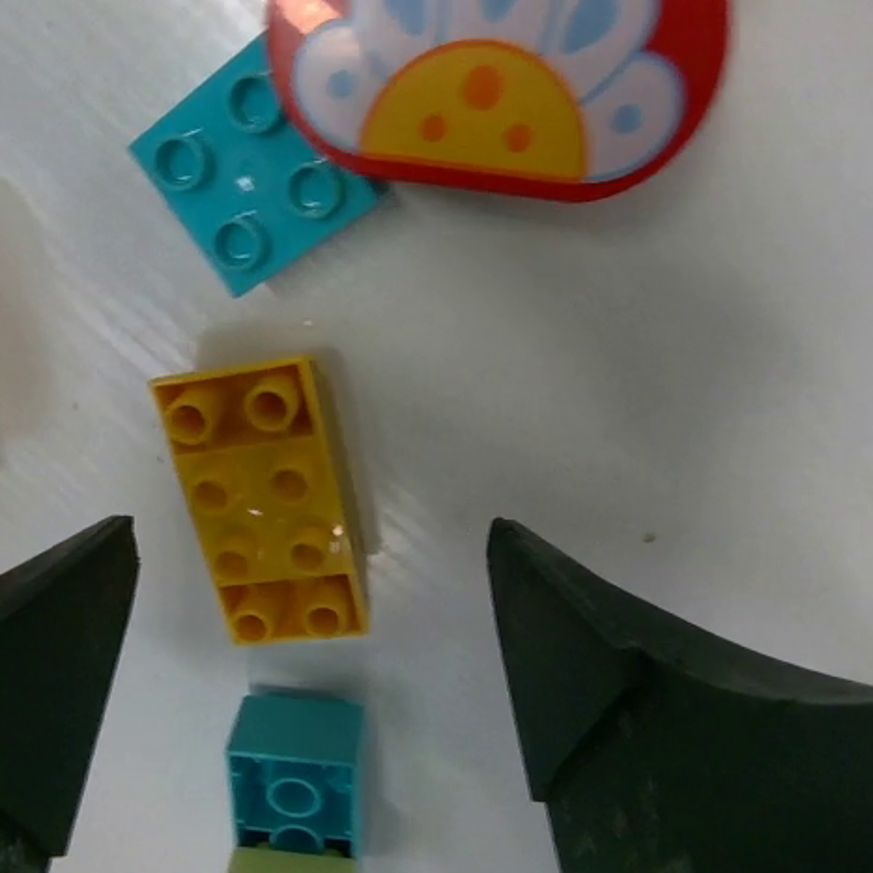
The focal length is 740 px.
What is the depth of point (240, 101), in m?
0.116
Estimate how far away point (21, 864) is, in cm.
9.8
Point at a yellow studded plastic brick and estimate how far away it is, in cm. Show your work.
Position in the image: (249, 430)
Endpoints: (194, 524), (339, 485)
Size in pixels = √((339 − 194)² + (524 − 485)²) = 150 px
Physical size ≈ 3.1 cm
Distance from the camera = focal length × physical size ÷ size in pixels = 740 × 3.1 ÷ 150 = 15.3 cm
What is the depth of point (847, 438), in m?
0.146
